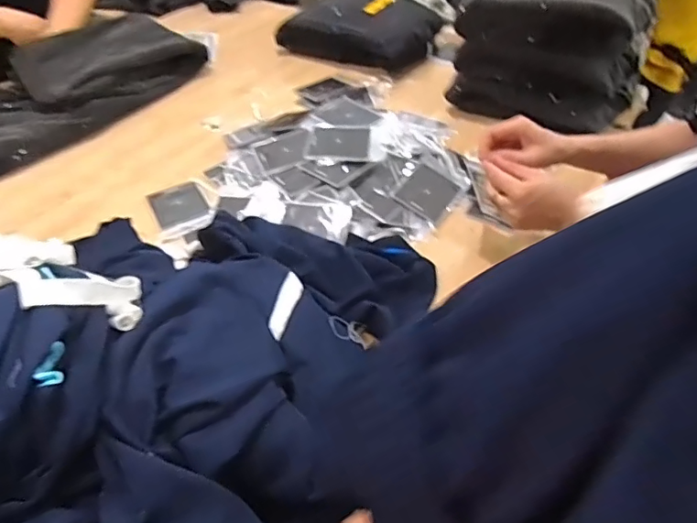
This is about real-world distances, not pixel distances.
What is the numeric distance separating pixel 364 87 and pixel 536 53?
0.35 metres

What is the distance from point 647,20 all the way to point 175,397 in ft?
3.13

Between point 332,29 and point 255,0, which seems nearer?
point 332,29

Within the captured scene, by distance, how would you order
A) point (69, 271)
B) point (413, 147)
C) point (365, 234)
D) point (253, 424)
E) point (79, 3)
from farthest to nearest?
point (79, 3)
point (413, 147)
point (365, 234)
point (69, 271)
point (253, 424)

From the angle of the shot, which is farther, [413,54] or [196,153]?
[413,54]

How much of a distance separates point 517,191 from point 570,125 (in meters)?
0.45

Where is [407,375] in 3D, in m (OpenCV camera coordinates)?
(0.021, 0.041, 0.186)

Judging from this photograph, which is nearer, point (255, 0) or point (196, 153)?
point (196, 153)

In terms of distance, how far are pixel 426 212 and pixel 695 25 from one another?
0.90 m

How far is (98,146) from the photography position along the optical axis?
0.93 metres

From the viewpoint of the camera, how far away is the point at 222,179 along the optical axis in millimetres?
868

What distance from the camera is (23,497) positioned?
1.278ft

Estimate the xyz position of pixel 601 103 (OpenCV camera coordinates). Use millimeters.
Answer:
(453, -282, 930)

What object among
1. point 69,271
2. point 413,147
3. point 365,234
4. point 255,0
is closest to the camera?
point 69,271

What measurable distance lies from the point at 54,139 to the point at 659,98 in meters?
1.27

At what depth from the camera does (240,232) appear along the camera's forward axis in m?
0.68

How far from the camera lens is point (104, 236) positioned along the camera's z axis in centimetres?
68.1

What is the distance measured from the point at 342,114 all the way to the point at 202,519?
2.259 ft

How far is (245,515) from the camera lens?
418 millimetres

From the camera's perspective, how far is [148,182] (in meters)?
0.90

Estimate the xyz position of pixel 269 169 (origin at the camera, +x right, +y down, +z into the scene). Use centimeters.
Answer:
(-12.3, -14.3, 82.5)

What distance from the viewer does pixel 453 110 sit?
1053mm

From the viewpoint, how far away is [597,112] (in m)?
0.94
